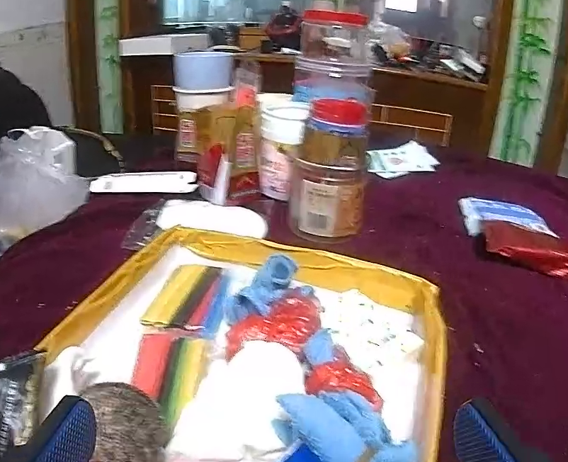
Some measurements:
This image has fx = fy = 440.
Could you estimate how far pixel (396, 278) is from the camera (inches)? 12.7 inches.
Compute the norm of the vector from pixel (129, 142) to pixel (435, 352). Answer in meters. 1.317 meters.
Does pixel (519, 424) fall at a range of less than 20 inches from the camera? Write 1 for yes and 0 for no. 1
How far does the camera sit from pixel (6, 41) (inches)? 50.6 inches.
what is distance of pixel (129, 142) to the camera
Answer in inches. 53.6 inches.
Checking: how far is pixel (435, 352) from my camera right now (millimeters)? 252 millimeters.
